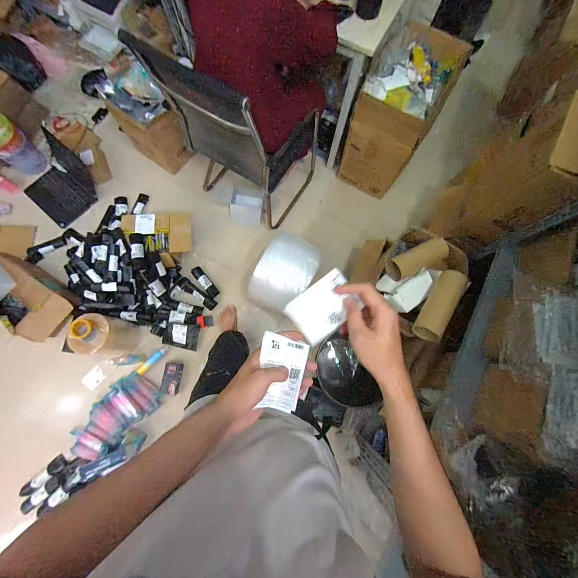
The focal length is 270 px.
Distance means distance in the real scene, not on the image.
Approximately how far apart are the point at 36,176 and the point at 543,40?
338.8cm

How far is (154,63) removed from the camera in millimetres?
939

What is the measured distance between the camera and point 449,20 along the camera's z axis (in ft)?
4.951

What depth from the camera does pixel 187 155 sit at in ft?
5.310

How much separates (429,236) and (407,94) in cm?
62.4

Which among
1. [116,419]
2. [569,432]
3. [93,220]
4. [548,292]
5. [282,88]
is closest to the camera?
[569,432]

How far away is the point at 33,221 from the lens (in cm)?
160.9

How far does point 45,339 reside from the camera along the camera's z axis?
1.358m

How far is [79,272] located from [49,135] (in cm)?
89.4

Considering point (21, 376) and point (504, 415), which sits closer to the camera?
point (504, 415)

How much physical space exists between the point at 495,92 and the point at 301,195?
5.763ft

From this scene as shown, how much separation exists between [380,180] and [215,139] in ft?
3.181

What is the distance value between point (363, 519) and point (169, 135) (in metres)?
2.041

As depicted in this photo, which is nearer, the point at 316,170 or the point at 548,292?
the point at 548,292

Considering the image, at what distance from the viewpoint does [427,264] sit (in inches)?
40.04

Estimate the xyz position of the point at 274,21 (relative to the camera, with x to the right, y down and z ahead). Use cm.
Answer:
(-5.2, -97.8, 98.4)

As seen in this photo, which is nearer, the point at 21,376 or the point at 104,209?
the point at 21,376

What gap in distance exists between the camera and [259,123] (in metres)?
1.208

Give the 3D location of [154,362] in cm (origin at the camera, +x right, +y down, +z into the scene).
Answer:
(-71.5, 38.9, 143.1)

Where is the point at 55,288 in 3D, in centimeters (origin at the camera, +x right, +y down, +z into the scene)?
(-119.5, -0.3, 137.6)

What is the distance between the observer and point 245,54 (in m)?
1.041

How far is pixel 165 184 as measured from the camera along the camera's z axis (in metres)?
1.651

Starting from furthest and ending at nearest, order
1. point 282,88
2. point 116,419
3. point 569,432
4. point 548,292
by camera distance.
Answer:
point 116,419 → point 282,88 → point 548,292 → point 569,432
